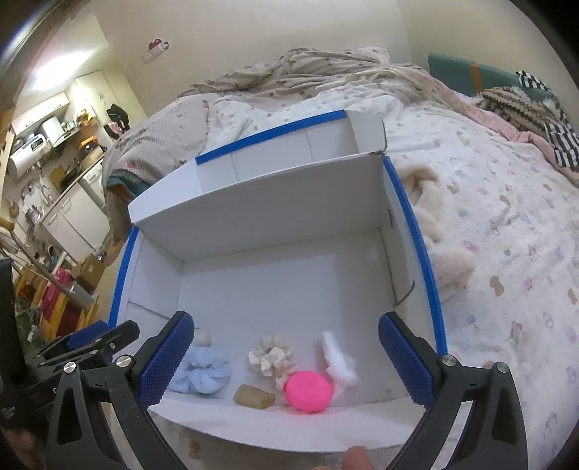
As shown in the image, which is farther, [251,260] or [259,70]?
[259,70]

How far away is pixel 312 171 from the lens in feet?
0.67

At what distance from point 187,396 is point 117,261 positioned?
2.01 metres

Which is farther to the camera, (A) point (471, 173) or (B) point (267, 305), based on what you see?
(A) point (471, 173)

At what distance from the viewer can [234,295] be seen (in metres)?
0.30

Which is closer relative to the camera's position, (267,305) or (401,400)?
(401,400)

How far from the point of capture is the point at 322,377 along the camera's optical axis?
0.646 feet

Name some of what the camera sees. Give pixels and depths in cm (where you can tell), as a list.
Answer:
- light blue scrunchie (201,372): 22.3 cm
- patterned bedspread (507,224)
- tan sponge (253,396): 20.6 cm
- cream plush toy (434,231): 23.8 cm
- cream scrunchie (271,354): 22.0 cm

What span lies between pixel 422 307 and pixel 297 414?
0.15 meters

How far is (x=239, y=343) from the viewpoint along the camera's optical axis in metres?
0.26

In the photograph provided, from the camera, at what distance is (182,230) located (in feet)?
0.93

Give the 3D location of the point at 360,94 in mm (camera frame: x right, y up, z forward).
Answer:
(286, 615, 679)

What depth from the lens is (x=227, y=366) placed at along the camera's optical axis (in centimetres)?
23.9

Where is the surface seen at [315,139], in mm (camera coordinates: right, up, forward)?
(53, 215, 387)

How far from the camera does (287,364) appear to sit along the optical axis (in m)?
0.21

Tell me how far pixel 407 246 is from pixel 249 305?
0.21 metres

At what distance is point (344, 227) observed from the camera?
0.28 m

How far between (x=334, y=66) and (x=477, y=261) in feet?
4.10
